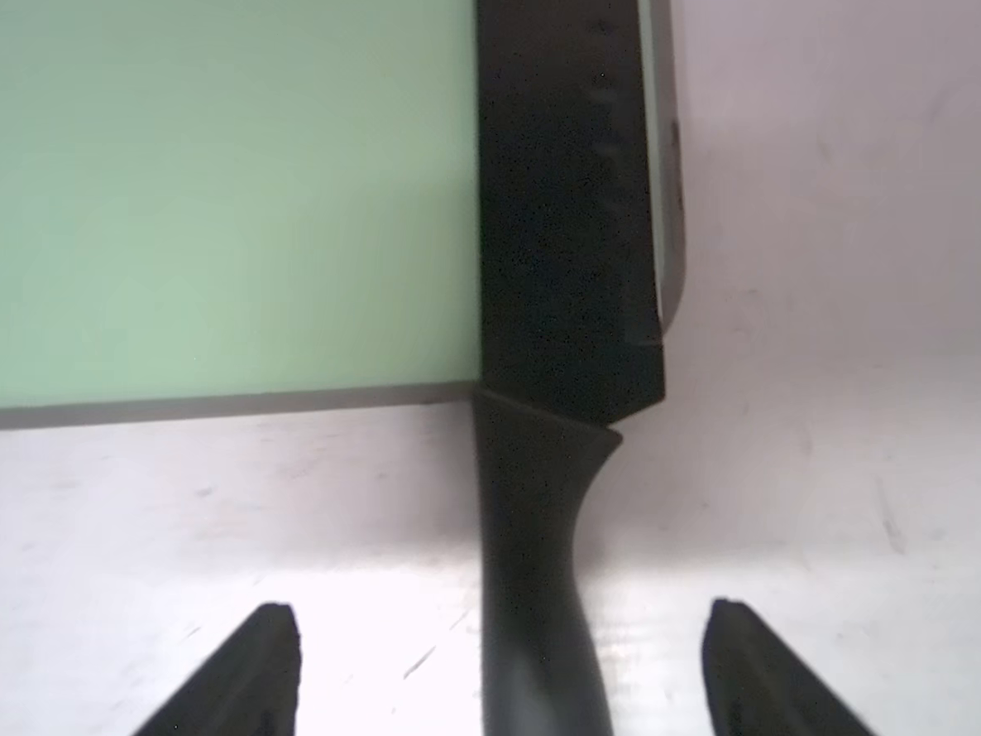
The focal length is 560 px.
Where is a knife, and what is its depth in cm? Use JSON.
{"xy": [578, 158], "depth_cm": 13.8}
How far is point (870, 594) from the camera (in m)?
0.14
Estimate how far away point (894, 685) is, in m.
0.14
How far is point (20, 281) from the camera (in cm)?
14.0
